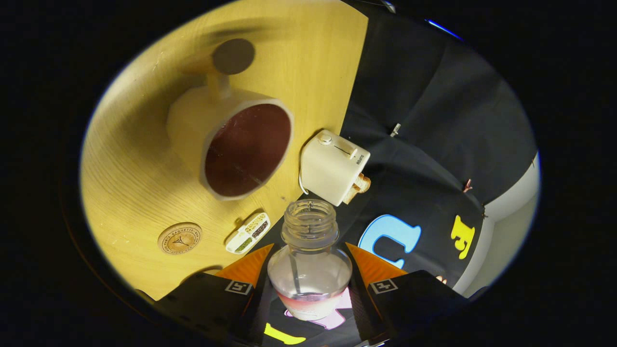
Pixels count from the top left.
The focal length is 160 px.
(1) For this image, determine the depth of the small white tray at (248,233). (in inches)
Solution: 14.3 inches
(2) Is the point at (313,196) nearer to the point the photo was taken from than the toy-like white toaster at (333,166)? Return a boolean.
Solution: False
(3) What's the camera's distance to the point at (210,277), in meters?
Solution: 0.062 meters
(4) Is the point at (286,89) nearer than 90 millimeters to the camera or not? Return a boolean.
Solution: False
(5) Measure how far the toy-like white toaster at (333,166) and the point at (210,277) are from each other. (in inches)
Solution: 13.9 inches
